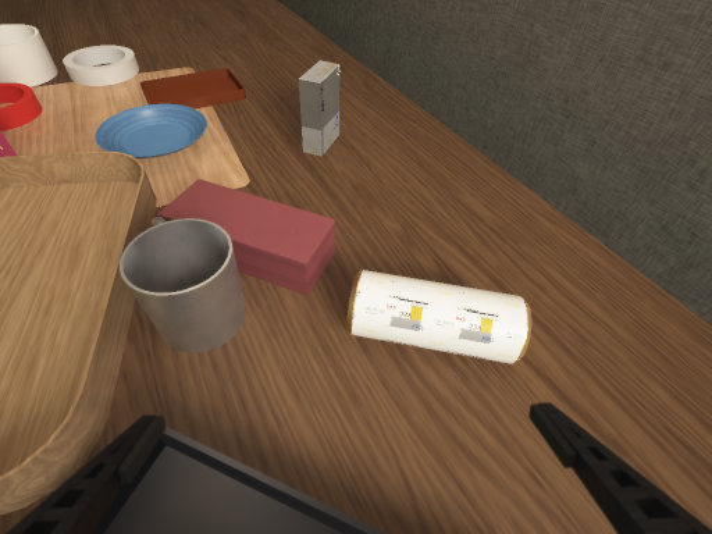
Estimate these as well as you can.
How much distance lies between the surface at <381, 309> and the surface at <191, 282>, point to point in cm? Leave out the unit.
17
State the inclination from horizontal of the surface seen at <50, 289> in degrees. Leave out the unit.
0
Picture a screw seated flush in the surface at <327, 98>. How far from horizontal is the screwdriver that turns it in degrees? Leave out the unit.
0
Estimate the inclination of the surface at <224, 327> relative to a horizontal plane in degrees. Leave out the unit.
88
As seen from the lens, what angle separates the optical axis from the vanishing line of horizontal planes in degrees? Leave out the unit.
48
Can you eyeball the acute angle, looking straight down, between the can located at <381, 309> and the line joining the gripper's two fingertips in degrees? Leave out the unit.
12
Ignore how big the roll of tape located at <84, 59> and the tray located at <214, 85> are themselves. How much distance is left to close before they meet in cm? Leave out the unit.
5
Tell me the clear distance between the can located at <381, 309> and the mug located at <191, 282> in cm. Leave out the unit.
9
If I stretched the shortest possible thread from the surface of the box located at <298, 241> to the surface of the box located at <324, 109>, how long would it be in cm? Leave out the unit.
15
